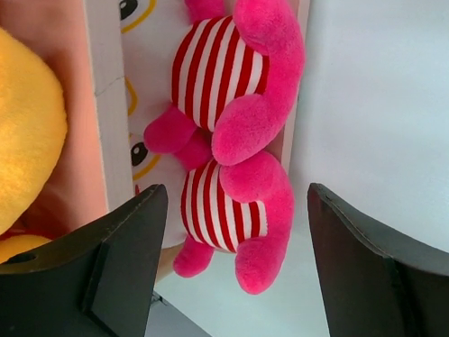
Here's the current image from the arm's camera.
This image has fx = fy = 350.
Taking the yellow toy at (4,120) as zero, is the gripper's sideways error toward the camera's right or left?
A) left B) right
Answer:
B) right
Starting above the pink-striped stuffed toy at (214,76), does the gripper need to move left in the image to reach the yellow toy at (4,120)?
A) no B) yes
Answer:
B) yes
